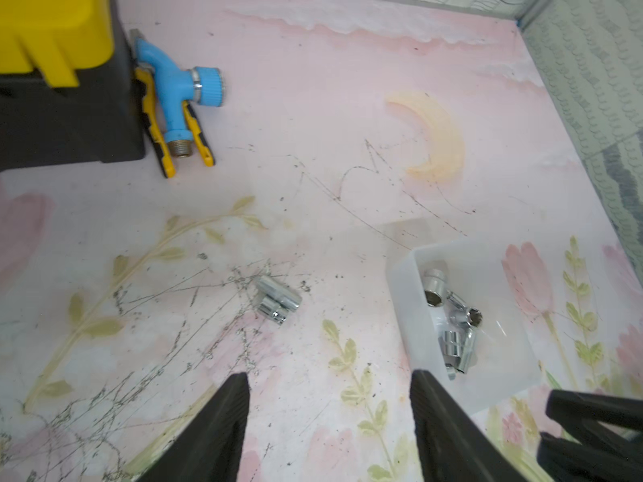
the point at (56,21) camera distance: 5.7 inches.
distance camera to the point at (397,177): 14.8 inches.
the point at (275,139) distance to camera: 13.4 inches.
real distance the point at (217,280) to the point at (275,139): 6.9 inches.
camera range to the point at (301,437): 10.3 inches.
